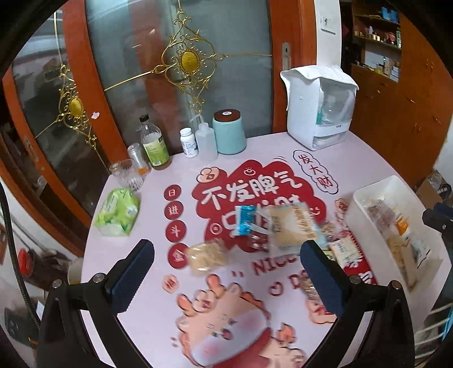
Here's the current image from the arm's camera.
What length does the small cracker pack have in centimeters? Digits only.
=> 8.4
